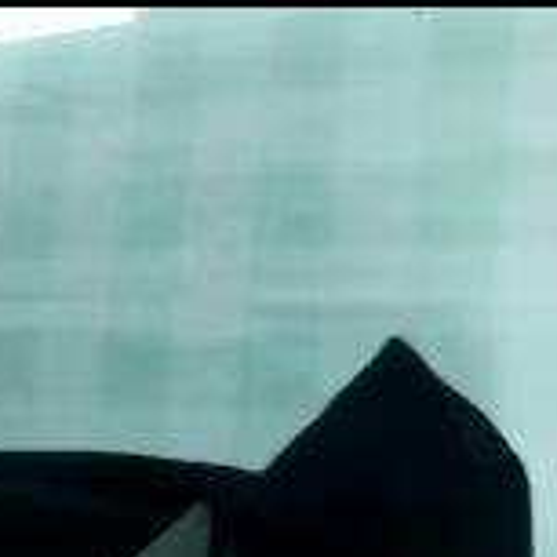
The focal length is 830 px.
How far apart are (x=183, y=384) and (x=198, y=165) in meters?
0.11

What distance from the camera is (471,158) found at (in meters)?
0.39

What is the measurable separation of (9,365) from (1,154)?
12.2 cm

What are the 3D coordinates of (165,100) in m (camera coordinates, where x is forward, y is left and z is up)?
(0.445, 0.059, 0.093)

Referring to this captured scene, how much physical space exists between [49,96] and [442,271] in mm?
241

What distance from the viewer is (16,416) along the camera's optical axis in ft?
1.46

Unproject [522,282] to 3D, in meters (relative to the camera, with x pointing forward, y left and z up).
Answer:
(0.370, -0.104, -0.002)

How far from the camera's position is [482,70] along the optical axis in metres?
0.40

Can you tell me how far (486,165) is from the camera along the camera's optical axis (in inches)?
15.12

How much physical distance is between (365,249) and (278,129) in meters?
0.08

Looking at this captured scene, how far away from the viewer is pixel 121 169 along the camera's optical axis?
44.7 cm

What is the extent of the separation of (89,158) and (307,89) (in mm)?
124

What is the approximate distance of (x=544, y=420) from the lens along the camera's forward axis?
1.165 ft

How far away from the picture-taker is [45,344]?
1.462ft

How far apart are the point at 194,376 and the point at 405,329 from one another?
0.11 meters

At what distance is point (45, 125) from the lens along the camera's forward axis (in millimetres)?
468

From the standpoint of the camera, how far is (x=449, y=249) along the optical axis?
38.4 centimetres

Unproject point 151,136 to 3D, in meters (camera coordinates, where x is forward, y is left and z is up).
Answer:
(0.444, 0.067, 0.075)
